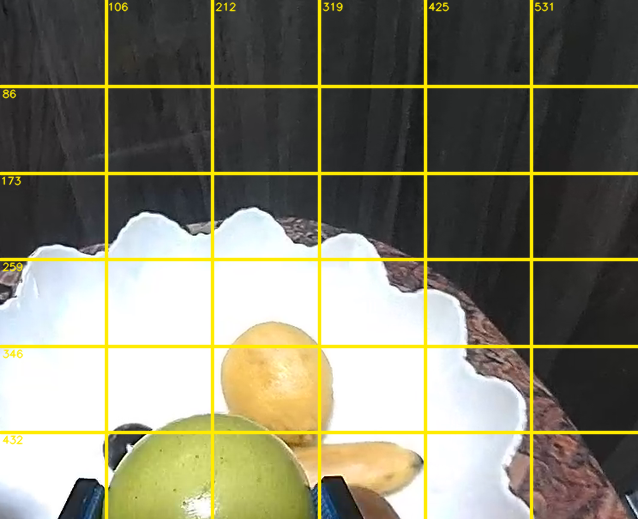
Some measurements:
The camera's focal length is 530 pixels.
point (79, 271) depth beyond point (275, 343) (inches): 1.4
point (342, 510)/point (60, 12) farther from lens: point (60, 12)
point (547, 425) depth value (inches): 10.6
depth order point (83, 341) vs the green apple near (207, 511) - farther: point (83, 341)
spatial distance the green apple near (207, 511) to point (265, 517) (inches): 0.4
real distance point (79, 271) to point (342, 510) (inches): 9.2
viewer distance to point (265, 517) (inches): 3.6
